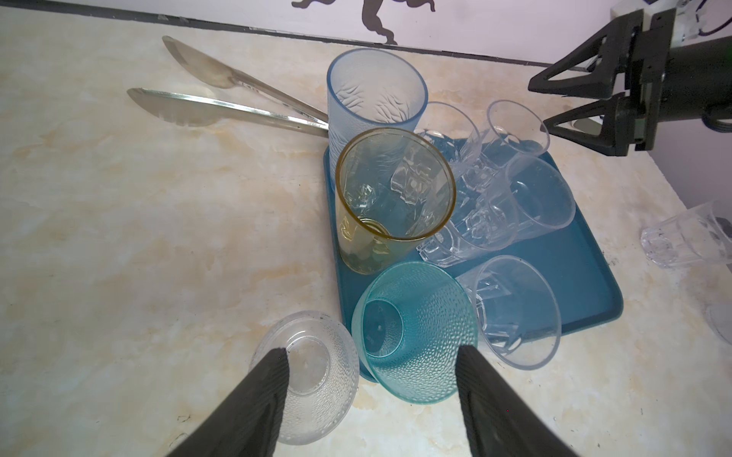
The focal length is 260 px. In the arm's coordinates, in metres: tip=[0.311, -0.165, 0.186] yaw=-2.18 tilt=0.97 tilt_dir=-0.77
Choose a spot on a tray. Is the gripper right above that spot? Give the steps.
Tray: at (580, 278)
Where the gripper would land: (337, 362)
Error right in the picture ≈ 0.338 m
Error up in the picture ≈ 0.096 m
Picture right, in the arm's axes = (cos(yaw), sin(yaw)) = (cos(-2.18), sin(-2.18)) = (-0.572, -0.820)
Picture up, in the arm's axes = (-sin(yaw), cos(yaw)) = (0.820, -0.572)
Move = error right · picture right + error up · picture up = 0.338 · (-0.572, -0.820) + 0.096 · (0.820, -0.572) = (-0.115, -0.332) m
New position = tip + move = (0.311, -0.165) + (-0.115, -0.332) = (0.196, -0.497) m
Distance to move = √((-0.115)² + (-0.332)²) = 0.351 m
Lined up (within 0.02 m)? 0.351 ≥ 0.02, so no
